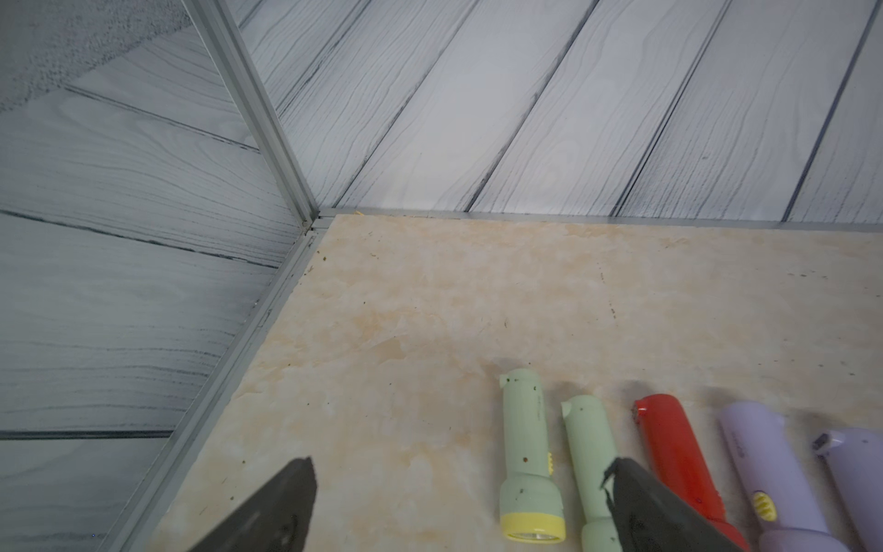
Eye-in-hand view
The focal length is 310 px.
- offset from gripper axis to the green flashlight @ (531, 507) (mm; positive means right and up): (54, -127)
- distance from fingertips to the red flashlight @ (660, 418) (mm): 239
- remaining end effector advance to the green flashlight @ (531, 507) (mm): 63
